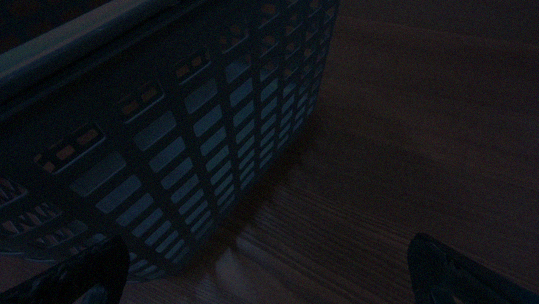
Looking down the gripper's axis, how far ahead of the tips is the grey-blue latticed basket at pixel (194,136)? 10.0 cm ahead.
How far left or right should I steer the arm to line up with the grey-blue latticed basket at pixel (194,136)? Approximately 5.1 cm left.
